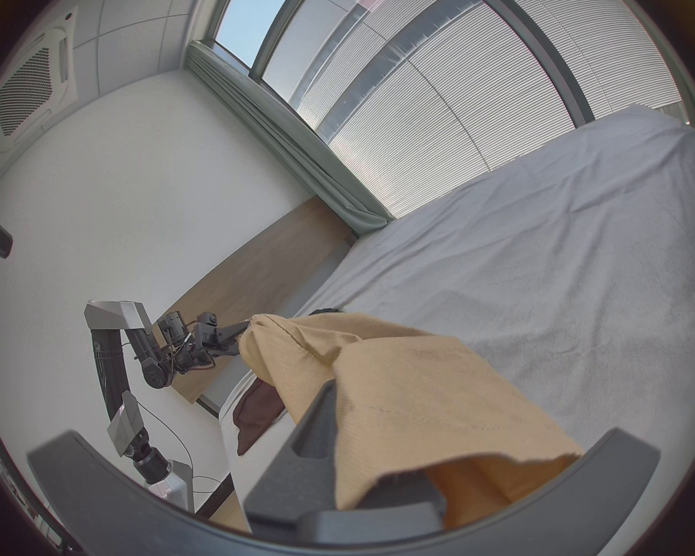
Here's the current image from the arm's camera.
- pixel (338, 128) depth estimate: 1.100m.
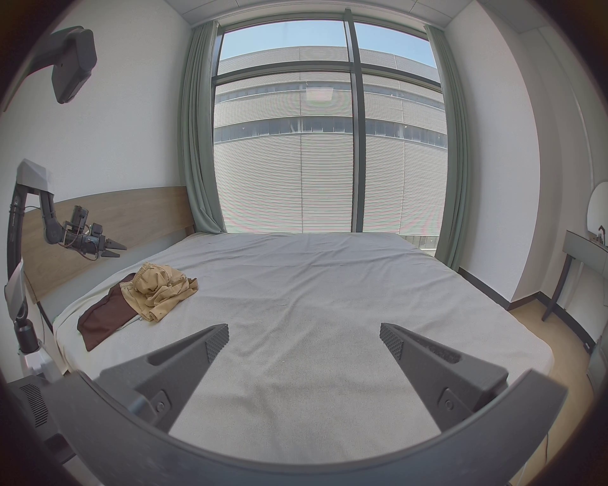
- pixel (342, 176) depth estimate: 1.446m.
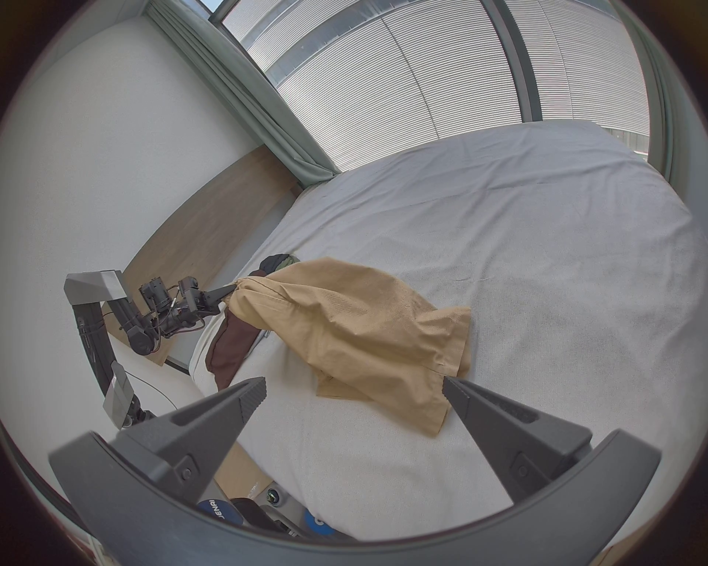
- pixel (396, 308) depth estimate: 0.268m.
